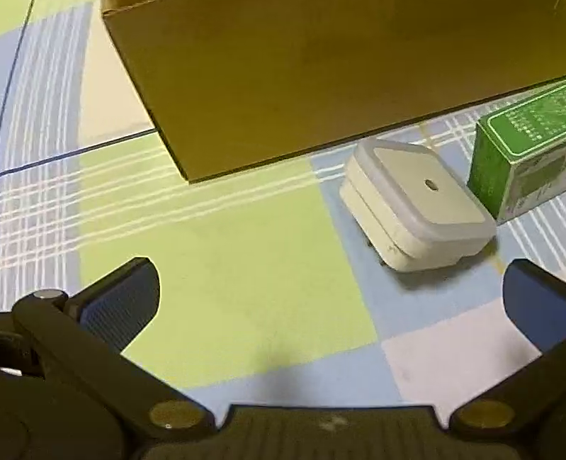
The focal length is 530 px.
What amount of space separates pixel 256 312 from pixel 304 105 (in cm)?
11.0

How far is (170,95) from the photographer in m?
0.245

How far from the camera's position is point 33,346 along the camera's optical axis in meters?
0.086

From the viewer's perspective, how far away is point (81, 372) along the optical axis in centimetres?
7.6

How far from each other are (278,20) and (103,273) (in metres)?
0.171

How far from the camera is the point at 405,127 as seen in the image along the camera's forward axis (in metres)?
0.307

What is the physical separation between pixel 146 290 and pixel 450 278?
169 millimetres

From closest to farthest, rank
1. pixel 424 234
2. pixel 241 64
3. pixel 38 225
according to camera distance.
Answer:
pixel 424 234
pixel 241 64
pixel 38 225

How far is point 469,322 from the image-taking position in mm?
244

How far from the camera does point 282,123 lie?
281 mm

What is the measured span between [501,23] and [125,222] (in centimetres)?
24.1

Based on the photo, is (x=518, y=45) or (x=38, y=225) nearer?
(x=518, y=45)

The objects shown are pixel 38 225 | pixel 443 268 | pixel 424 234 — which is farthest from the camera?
pixel 38 225

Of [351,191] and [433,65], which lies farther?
[433,65]

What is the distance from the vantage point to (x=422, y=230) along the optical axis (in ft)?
0.699

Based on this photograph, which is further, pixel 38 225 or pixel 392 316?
pixel 38 225

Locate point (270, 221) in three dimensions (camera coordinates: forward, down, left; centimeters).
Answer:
(29.2, -0.5, 0.7)

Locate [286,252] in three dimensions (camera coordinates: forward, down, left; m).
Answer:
(0.280, 0.012, -0.002)

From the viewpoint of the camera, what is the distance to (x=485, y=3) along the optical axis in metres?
0.230

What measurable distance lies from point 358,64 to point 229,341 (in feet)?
0.499

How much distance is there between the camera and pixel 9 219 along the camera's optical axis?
0.320 m

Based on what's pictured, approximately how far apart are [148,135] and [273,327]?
0.156m

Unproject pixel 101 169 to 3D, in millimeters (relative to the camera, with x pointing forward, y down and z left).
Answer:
(328, -36, 118)
